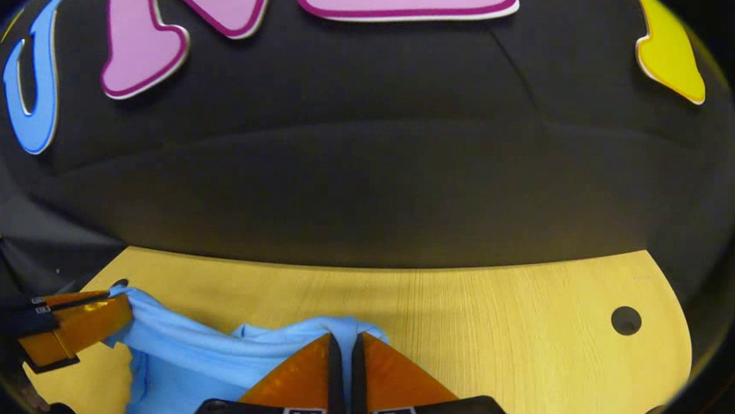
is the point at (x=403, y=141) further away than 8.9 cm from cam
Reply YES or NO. YES
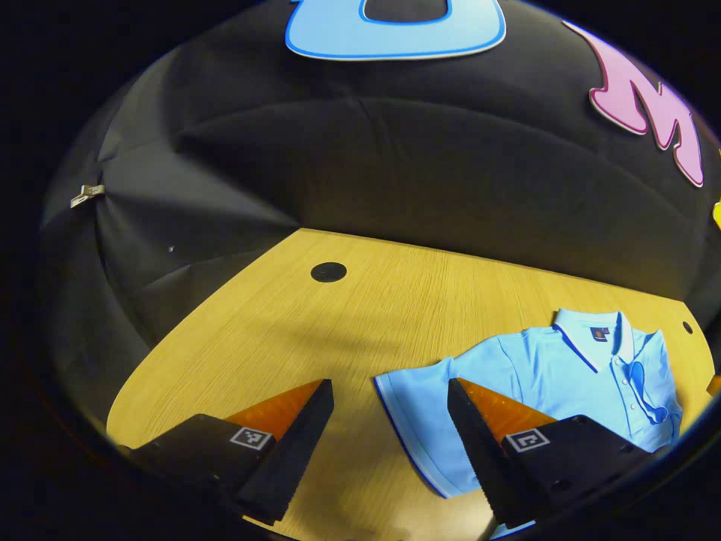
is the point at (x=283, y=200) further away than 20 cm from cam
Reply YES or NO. YES
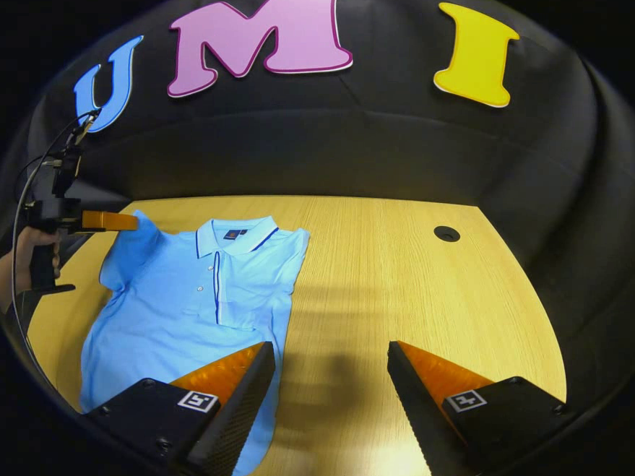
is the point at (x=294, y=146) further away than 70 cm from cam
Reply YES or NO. NO
